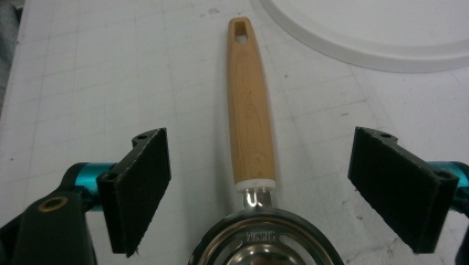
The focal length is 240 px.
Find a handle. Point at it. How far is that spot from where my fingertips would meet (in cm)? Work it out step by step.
Where the fingertips would meet: at (253, 146), depth ≈ 11.2 cm
Handle: at (248, 104), depth ≈ 13.2 cm
Ahead = object depth - fingertip depth = 13.2 - 11.2 = 2.0 cm
Right of the fingertips ≈ -0.1 cm
Down from the fingertips ≈ -2.2 cm
Total distance = √(ahead² + right² + down²) = √(2.0² + (-0.1)² + (-2.2)²) = 3.0 cm
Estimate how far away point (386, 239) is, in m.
0.12
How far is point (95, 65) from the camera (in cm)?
17.8
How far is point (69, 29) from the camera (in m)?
0.20
